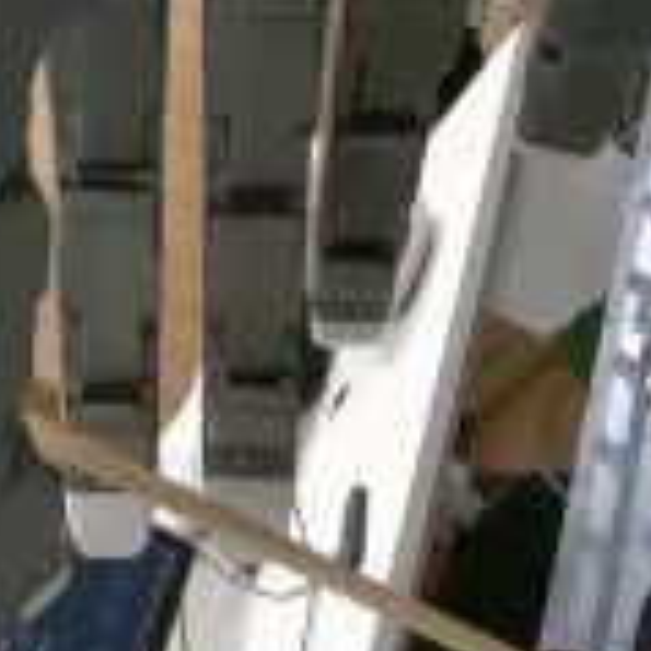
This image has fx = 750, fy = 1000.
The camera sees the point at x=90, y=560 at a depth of 81 centimeters.
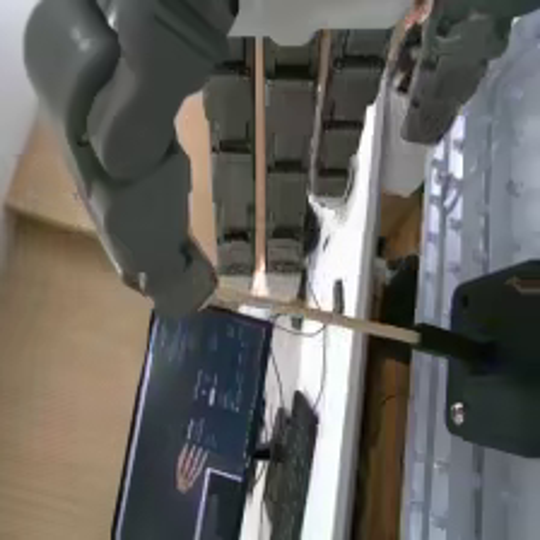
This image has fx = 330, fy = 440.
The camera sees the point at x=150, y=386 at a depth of 86 centimeters.
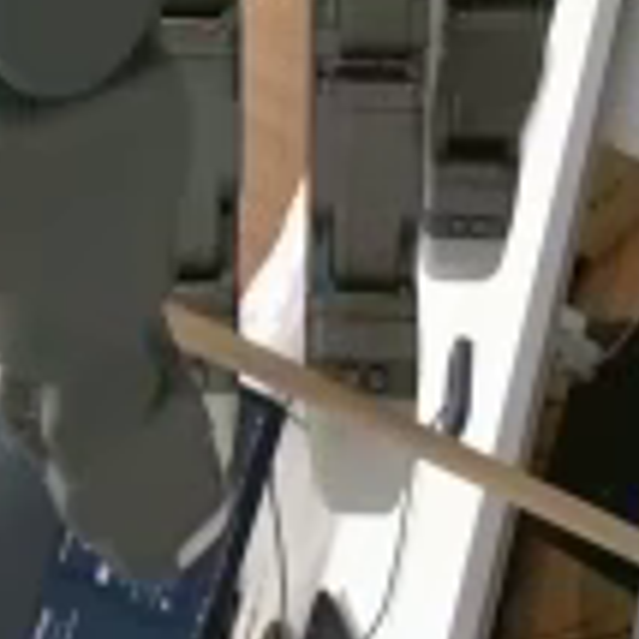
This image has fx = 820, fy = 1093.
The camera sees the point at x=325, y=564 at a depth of 83 centimeters.
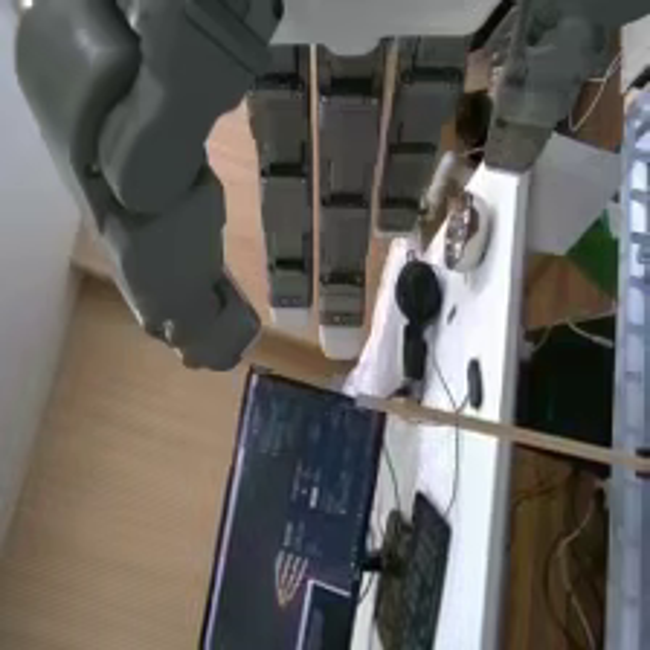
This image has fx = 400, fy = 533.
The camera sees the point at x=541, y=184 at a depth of 63 centimeters.
